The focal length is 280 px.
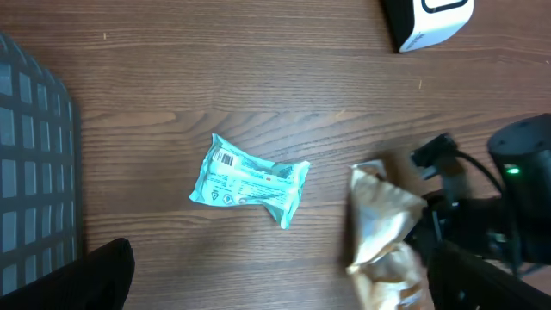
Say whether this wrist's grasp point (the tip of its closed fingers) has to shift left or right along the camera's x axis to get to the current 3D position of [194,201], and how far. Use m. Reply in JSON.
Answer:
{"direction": "left", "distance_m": 0.102}

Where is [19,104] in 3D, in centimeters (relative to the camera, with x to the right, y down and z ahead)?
(-20.2, -4.0, 21.7)

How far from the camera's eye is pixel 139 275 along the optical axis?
0.33 metres

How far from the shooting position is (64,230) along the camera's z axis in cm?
28.1

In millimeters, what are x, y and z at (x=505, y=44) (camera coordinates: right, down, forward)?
(363, -177, 439)

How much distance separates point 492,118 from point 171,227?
48.9 cm

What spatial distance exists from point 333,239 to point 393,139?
16.5cm

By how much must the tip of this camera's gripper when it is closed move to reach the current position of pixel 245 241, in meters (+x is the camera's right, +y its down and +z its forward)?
(-0.039, 0.075, 0.258)

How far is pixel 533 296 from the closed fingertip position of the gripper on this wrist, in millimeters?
67

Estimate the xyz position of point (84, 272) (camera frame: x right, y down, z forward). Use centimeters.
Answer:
(-5.0, 3.0, 7.2)

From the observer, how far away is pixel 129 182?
0.34 metres

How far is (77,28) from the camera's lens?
1.117ft

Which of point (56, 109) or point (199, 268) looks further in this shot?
point (199, 268)

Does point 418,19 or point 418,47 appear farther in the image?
point 418,47

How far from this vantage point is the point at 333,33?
0.39 metres

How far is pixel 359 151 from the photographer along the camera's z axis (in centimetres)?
38.6

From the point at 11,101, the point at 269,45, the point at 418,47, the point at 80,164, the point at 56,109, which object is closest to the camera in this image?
the point at 11,101

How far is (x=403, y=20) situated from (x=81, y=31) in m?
0.41

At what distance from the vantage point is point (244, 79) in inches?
14.50

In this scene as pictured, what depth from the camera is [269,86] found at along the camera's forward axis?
37.3 cm

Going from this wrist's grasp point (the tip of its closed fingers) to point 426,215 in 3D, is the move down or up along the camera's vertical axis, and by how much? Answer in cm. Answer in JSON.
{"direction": "down", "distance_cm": 2.7}

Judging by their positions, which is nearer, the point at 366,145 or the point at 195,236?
the point at 195,236

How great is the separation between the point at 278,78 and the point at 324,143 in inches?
4.19

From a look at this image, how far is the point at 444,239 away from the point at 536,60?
38.3cm

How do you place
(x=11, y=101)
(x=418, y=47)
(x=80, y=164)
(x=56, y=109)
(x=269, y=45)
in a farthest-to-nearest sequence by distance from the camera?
(x=418, y=47) > (x=269, y=45) > (x=80, y=164) > (x=56, y=109) > (x=11, y=101)

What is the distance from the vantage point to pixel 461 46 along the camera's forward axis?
42.5cm

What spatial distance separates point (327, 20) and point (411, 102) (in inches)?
6.65
